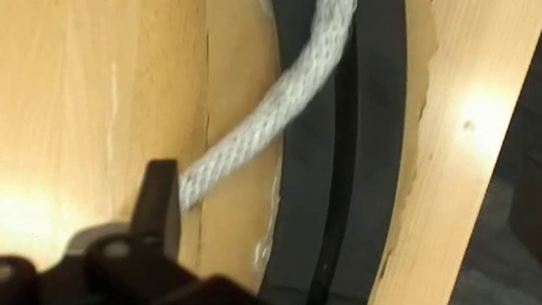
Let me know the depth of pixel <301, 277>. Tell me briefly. I'd estimate 0.360 m.
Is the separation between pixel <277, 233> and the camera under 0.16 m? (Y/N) N.
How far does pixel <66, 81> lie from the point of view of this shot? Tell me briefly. Maybe 0.376 m.
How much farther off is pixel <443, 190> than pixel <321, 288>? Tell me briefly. It's 0.071 m deeper.
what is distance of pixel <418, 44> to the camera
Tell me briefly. Its depth is about 0.322 m.
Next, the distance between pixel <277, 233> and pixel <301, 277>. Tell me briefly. It comes to 0.033 m.
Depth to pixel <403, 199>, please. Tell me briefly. It's 0.424 m away.
